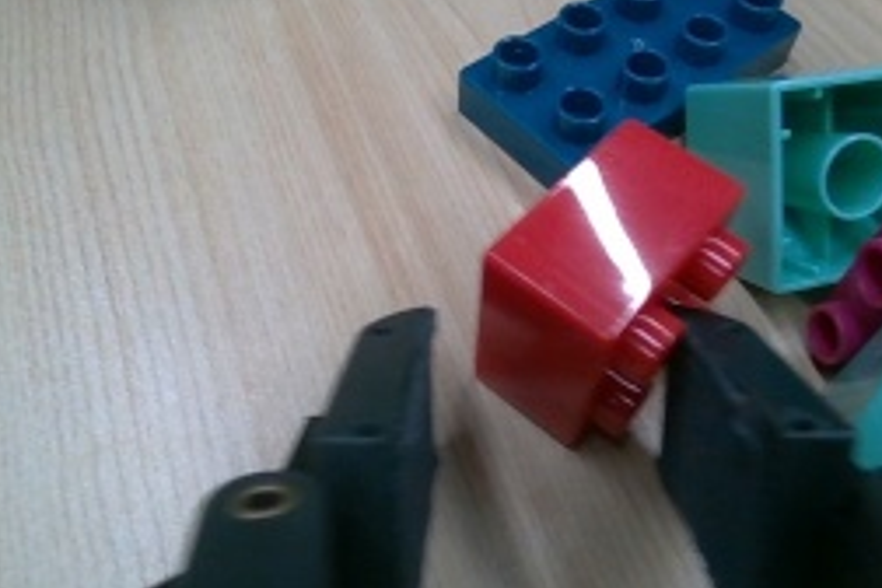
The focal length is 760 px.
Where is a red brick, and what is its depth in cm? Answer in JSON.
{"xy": [589, 288], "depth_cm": 7.9}
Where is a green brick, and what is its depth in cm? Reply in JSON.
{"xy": [838, 162], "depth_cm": 12.1}
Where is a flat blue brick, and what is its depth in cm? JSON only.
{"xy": [631, 61], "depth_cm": 13.6}
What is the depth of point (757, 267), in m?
0.122
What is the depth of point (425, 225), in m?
0.132
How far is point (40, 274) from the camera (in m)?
0.123
